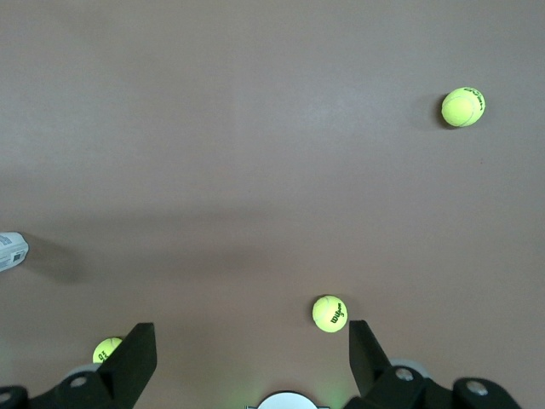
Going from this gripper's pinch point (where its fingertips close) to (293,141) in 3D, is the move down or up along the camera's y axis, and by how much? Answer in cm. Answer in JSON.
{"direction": "up", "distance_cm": 18.3}

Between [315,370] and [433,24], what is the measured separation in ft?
2.360

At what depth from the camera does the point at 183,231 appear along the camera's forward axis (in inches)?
26.28

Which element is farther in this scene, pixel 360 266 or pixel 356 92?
pixel 360 266

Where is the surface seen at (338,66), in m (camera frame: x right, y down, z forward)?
(0.117, -0.254, 0.600)

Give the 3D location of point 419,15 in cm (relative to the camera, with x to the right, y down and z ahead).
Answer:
(25.7, -33.7, 57.9)

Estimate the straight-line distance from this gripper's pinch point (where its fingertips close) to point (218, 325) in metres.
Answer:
0.582

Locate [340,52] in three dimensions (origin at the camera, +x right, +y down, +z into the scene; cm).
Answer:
(11.9, -27.9, 59.6)

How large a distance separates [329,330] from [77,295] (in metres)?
0.538

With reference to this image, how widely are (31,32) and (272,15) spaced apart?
45.0 centimetres

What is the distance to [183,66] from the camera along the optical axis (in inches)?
24.03

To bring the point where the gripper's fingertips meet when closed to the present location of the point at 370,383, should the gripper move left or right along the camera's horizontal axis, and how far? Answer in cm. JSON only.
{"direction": "right", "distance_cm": 4.5}

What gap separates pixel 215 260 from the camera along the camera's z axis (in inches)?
26.61

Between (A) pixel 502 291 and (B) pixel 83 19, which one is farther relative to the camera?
(A) pixel 502 291

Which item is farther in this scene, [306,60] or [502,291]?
[502,291]

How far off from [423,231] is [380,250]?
0.092 meters

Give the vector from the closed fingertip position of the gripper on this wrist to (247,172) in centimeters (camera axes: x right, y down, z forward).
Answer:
(-4.2, -12.4, 47.8)

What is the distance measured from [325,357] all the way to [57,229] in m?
0.625

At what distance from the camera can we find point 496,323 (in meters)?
0.676

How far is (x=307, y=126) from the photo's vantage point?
621 mm

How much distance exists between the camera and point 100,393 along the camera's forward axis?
0.098 metres

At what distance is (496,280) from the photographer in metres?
0.660

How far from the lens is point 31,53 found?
0.616 metres

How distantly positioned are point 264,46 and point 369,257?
0.451 meters

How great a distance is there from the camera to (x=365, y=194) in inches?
25.19
